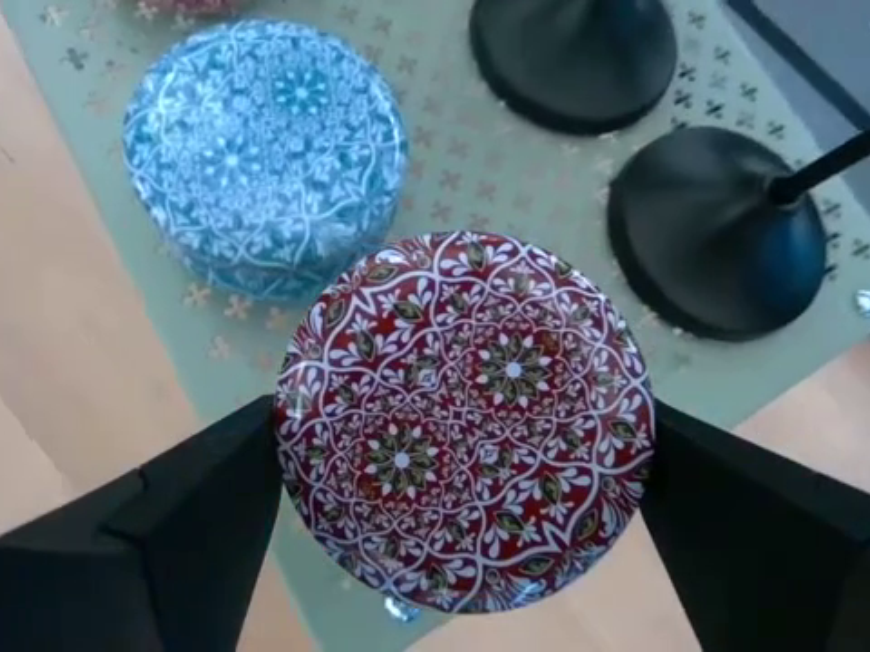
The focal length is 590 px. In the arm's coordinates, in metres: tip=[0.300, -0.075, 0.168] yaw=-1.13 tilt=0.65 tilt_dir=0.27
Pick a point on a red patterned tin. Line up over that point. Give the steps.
Red patterned tin: pixel (463, 415)
Where the gripper would land: (464, 422)
Error right in the image ≈ -0.004 m
Error up in the image ≈ -0.001 m
Image right, in the arm's axes = (cos(yaw), sin(yaw)) = (cos(-1.13), sin(-1.13)) = (0.427, -0.904)
Image up, in the arm's axes = (-sin(yaw), cos(yaw)) = (0.904, 0.427)
Move = error right × image right + error up × image up = -0.004 × (0.427, -0.904) + (-0.001) × (0.904, 0.427) = (-0.003, 0.003) m
New position = tip + move = (0.300, -0.075) + (-0.003, 0.003) = (0.297, -0.072) m
Distance to move = √((-0.003)² + 0.003²) = 0.004 m
Lined up before moving (within 0.02 m)? 0.004 < 0.02, so yes
